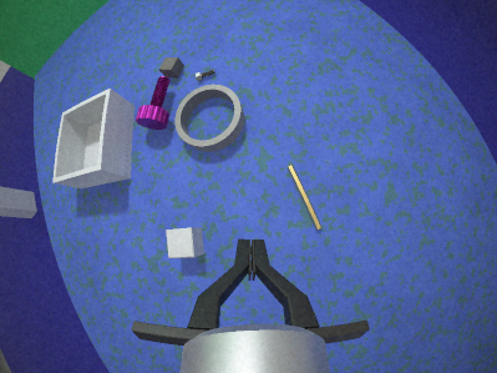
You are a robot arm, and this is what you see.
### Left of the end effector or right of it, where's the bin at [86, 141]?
Left.

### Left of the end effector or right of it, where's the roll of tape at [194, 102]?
Left.

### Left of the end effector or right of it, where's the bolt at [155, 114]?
Left.

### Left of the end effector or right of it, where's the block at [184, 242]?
Left.

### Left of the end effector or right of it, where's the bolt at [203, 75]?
Left.

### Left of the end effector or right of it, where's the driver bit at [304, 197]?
Right.

